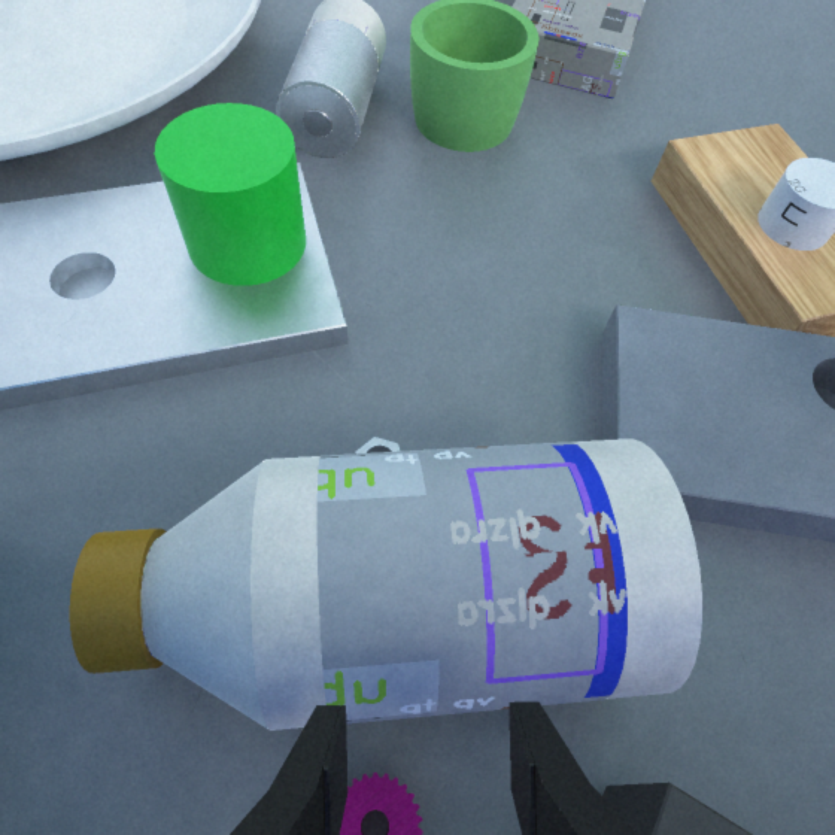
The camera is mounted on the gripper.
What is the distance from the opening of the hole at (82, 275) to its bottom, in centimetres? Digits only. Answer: 0.7
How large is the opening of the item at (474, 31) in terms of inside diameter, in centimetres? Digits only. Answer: 4.1
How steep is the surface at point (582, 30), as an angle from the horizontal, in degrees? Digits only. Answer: 0
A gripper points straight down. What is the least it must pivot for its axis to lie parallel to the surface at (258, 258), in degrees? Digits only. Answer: 0
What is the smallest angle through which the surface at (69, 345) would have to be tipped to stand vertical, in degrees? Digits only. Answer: 90
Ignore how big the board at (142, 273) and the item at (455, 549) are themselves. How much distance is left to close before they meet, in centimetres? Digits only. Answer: 5.8
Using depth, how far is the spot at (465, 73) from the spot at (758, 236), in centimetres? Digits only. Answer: 12.0
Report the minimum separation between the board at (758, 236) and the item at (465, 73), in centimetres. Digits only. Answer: 6.0
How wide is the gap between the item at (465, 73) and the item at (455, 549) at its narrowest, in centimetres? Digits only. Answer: 15.4
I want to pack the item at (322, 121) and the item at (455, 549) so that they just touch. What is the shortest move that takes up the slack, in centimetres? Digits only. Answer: 15.2
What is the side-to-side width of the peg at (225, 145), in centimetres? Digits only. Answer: 4.1
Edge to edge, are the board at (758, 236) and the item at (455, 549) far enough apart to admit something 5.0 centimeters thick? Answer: yes
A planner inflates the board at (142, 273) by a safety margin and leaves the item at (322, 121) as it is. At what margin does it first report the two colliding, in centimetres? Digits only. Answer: 1.5
